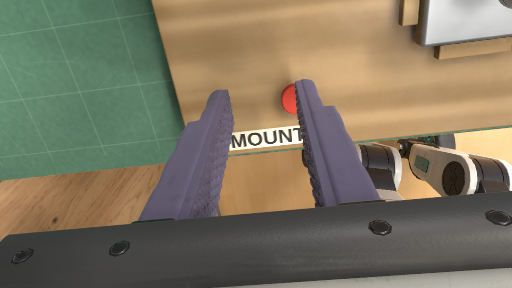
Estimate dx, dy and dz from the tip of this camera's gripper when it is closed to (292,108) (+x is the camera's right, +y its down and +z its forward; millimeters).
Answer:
(22, 0, 36)

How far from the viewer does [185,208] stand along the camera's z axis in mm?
104

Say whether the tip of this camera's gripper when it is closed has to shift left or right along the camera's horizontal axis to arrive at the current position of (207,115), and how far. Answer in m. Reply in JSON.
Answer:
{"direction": "left", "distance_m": 0.029}

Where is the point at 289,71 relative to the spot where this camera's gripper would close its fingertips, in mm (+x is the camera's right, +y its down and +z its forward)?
(19, -27, 32)

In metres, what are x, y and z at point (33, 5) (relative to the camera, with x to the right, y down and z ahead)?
(-0.158, -0.098, 0.234)

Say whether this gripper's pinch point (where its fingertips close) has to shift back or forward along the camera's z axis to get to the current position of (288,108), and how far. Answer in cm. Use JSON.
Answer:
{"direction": "forward", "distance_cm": 3.6}

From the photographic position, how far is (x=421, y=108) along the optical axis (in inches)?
9.80

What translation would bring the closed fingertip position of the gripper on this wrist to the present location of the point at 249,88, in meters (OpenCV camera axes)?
(-0.010, -0.016, 0.039)

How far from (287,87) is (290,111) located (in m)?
0.018

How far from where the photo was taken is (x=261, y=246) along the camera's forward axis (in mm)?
71

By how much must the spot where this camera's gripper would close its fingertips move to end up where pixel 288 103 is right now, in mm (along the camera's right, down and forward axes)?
(19, -4, 34)

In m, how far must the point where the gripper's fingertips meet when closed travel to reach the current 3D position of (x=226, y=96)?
0.025

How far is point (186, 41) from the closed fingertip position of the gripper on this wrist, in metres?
0.074

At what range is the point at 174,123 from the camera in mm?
275

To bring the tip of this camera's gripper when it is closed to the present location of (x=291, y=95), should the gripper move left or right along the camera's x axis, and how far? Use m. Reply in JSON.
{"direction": "right", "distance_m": 0.021}

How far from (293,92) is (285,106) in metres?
0.012

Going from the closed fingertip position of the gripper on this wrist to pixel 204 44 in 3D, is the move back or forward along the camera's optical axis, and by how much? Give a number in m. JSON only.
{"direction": "forward", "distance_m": 0.025}

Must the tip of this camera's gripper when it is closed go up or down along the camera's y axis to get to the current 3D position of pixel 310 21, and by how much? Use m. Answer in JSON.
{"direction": "up", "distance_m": 0.057}

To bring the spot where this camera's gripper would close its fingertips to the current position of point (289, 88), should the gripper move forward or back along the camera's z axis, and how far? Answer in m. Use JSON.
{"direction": "forward", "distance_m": 0.029}
